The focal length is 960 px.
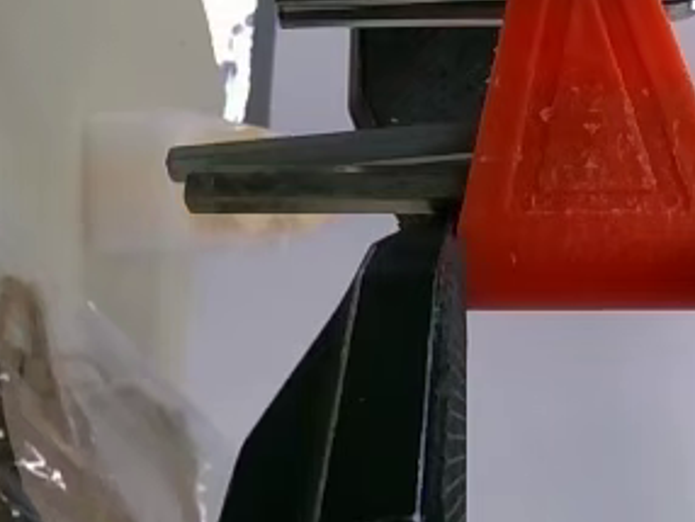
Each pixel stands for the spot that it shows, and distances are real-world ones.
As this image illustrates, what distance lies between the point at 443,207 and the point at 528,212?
0.011 metres

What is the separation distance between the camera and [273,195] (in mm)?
107

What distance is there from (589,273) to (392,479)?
0.036 meters

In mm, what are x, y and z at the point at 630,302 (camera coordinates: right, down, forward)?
(27, 4, 92)

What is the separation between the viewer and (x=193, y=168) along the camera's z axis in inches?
4.16

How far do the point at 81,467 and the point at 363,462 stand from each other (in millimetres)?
330

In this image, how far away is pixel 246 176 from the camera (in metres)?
0.107

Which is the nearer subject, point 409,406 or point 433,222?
point 409,406

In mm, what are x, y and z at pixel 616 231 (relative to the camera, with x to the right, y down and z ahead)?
(26, -3, 91)

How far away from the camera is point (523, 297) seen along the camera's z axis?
0.307 ft

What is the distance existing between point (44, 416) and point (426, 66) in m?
0.265

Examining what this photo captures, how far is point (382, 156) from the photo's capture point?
103 mm

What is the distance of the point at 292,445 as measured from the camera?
68mm

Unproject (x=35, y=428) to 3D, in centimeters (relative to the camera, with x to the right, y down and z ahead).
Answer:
(-11.0, 5.9, 35.9)

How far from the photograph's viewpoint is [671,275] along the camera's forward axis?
89mm

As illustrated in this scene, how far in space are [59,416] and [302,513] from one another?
13.08 inches

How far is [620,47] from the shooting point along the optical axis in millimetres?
100

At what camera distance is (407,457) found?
6.5 cm
